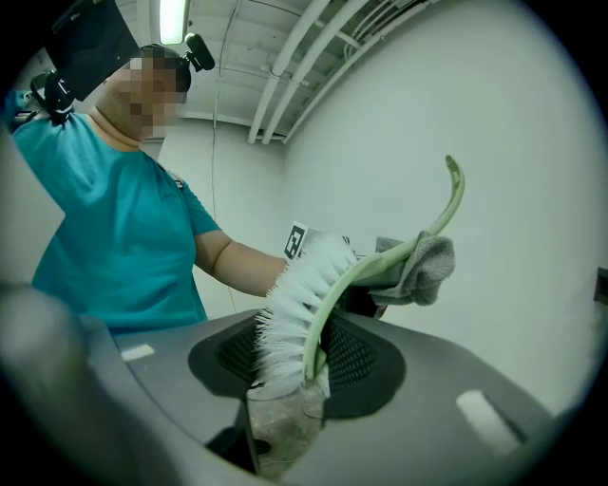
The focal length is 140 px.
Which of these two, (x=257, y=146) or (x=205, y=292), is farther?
(x=257, y=146)

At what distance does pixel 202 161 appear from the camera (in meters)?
1.36

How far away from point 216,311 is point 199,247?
4.945 ft

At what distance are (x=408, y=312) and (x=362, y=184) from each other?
704 mm

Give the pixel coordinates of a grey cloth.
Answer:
(422,266)

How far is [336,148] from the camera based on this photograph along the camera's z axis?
3.058 feet

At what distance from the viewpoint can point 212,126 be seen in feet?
4.56

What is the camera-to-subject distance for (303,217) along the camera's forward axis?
1.36 meters

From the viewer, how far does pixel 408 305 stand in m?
0.52

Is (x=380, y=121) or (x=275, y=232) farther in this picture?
(x=275, y=232)

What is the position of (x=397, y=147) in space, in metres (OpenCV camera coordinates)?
(0.464, -0.455, 0.550)

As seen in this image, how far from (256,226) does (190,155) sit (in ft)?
3.92

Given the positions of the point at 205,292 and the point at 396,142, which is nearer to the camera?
the point at 396,142

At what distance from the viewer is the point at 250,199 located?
1.60 metres

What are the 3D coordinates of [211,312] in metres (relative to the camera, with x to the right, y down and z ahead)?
(-1.013, 0.804, 1.340)

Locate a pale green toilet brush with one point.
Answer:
(384, 266)

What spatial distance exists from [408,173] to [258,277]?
72.6 centimetres

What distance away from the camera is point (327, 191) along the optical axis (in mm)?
1042

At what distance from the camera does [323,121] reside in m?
1.05
